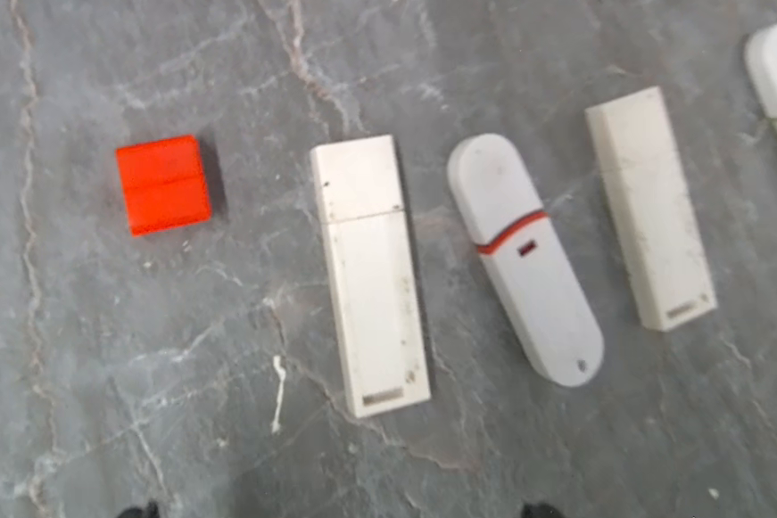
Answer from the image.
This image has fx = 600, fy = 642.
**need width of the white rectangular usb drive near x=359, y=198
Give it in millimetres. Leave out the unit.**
19

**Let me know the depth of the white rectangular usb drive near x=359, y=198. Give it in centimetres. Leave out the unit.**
13.1

